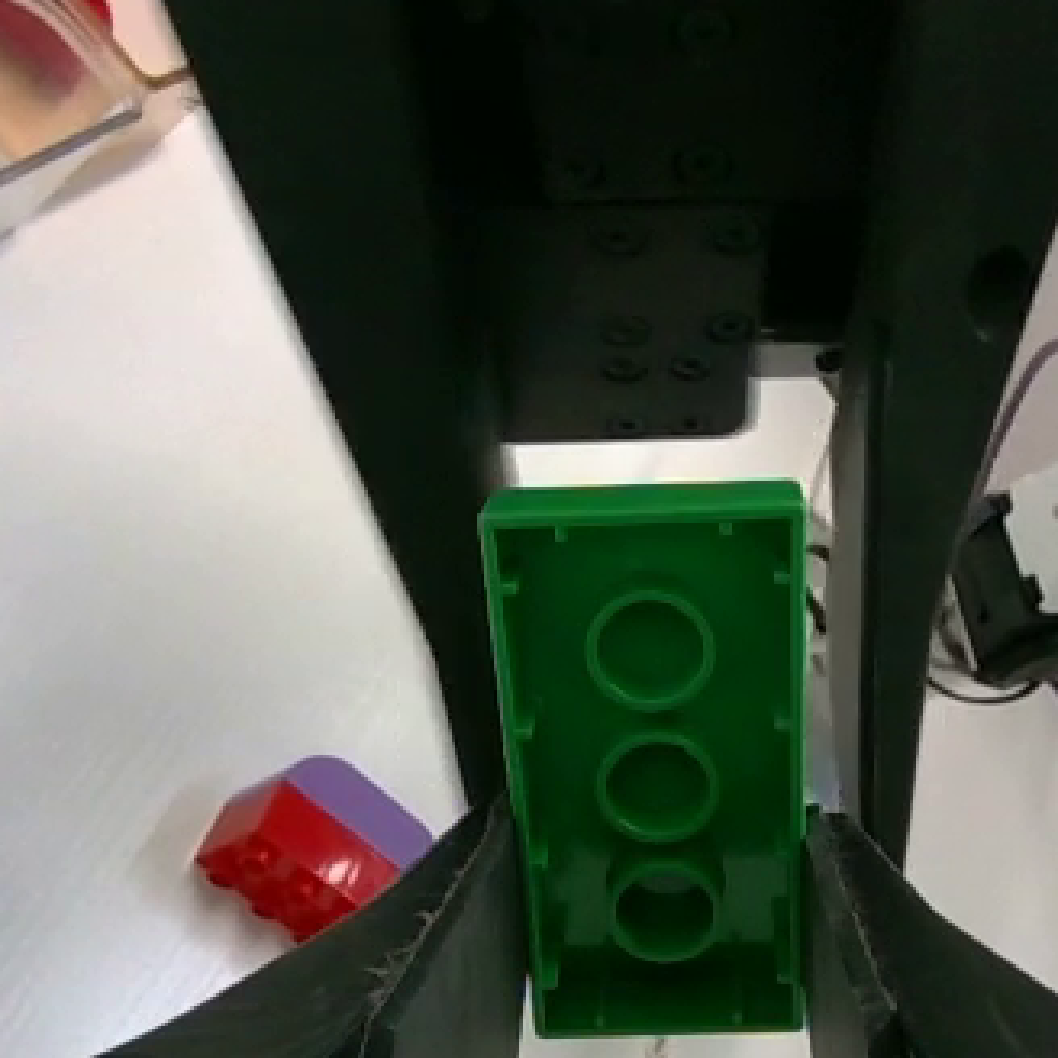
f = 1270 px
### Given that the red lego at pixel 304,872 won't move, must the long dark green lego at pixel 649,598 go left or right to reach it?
left

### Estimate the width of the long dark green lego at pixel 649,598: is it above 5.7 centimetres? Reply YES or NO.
NO.

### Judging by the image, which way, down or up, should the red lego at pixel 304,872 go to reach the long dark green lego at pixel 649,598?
up

